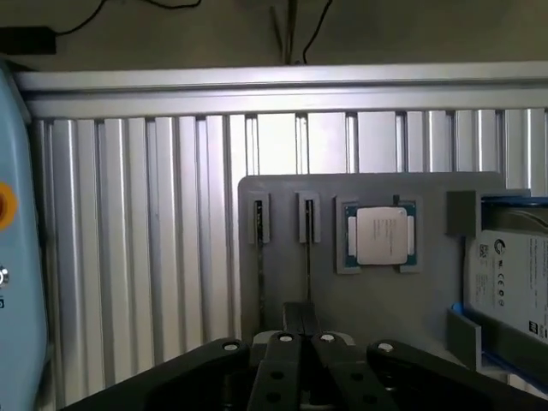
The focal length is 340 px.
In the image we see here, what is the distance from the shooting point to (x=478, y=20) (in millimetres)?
1101

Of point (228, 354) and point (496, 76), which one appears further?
point (496, 76)

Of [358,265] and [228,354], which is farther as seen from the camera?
[358,265]

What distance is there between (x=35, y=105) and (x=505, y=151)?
0.378 metres

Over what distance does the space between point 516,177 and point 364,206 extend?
133 millimetres

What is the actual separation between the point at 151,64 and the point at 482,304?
3.916 ft

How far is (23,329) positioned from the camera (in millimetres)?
232

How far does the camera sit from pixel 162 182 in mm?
267

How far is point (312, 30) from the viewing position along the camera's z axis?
1093 mm

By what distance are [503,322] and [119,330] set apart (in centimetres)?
27.7

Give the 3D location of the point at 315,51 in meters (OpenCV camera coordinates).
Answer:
(0.137, -0.513, 1.092)

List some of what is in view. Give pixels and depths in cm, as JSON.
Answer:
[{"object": "hard drive", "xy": [509, 274], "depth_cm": 20.7}, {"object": "ram", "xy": [307, 248], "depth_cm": 25.8}, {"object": "grey holder", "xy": [377, 300], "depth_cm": 26.1}, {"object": "processor", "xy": [381, 235], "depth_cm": 24.7}, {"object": "slatted counter", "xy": [155, 258], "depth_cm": 27.0}]

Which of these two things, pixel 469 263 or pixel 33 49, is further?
pixel 33 49

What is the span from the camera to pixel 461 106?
267mm

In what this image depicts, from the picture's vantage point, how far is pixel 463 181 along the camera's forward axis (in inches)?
10.25

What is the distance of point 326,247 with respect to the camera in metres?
0.260

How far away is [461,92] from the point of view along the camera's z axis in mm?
267

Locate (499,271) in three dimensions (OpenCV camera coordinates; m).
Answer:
(0.147, 0.040, 0.216)
